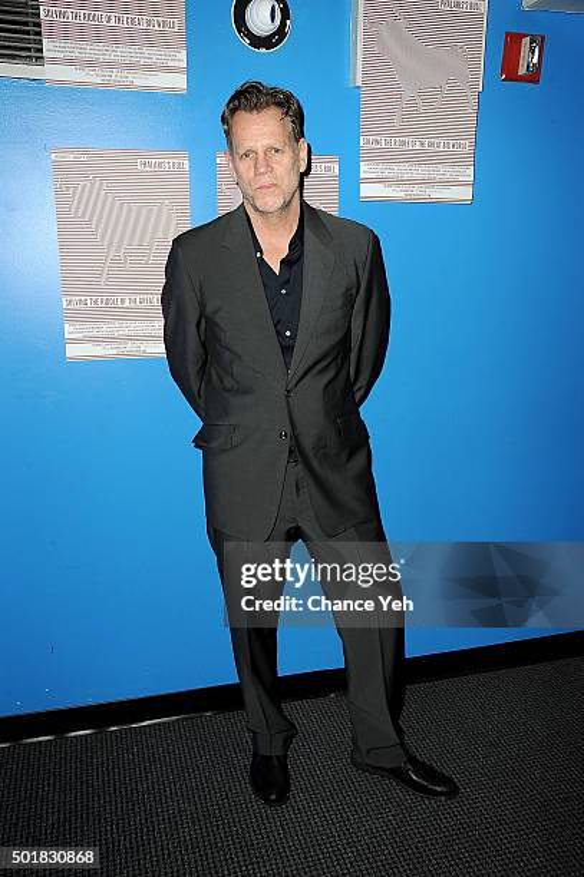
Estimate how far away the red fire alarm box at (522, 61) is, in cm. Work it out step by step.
Opposite edges: (525, 33), (519, 83)
Actual size ≈ 16.4 cm
Size in the image = √((525 - 519)² + (83 - 33)²) = 50 px
Focal length ≈ 650 px
Distance from the camera = focal length · actual size / size in the image = 650 · 16.4 / 50 = 213.2 cm
